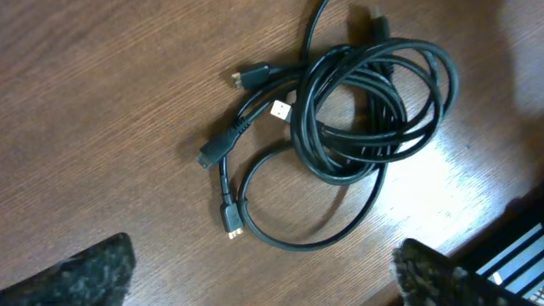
1. camera to pixel (514, 96) distance pls
Roughly is fine. Tell me briefly.
Pixel (514, 96) sits about 25cm away.
2. Pixel (495, 177) is how far from the camera? Roughly is fine. Tell me briefly.
That's 26cm.
3. what is distance of pixel (319, 60) to the camera
Roughly is fine. Tell me briefly.
It's 19cm away.
4. What's the depth of pixel (40, 142) in this frame? Roughly is fine. Tell me briefly.
Maybe 19cm.
5. Camera distance of pixel (201, 131)? Roughly is fine. Tell me briefly.
It's 21cm away.
6. Can you tell how far pixel (60, 105) is from the camera? Roughly is fine. Tell me briefly.
19cm.
7. Is it more than 41cm from the camera to pixel (141, 115)? Answer yes or no.
no
